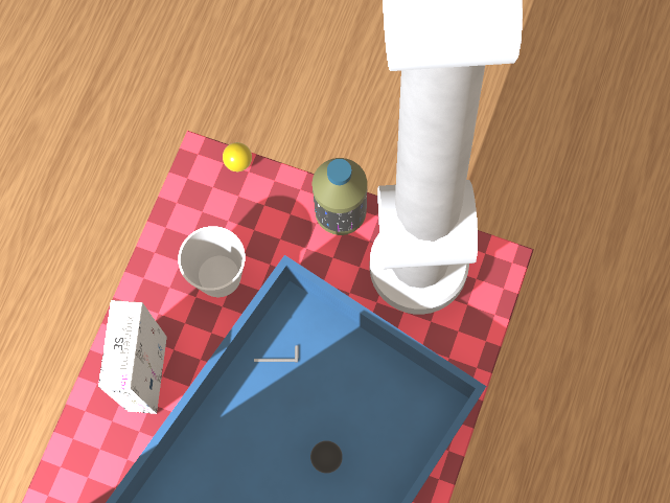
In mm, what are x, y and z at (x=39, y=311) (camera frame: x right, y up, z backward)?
(-620, -125, -2350)

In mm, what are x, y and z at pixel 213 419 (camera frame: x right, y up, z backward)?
(-154, -214, -1426)

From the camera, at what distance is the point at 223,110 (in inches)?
97.67

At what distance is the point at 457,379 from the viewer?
1376 mm

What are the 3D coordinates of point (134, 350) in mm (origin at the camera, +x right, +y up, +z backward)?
(-229, -113, -1277)

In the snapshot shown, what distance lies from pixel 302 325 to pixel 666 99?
4.412 feet

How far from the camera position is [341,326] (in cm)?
145.9

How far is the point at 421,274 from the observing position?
4.534 feet

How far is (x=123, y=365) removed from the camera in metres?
1.27

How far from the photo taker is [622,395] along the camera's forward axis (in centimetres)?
227.6

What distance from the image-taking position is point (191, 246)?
143.5 cm

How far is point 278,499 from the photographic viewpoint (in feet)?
4.58

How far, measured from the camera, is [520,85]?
2487 millimetres
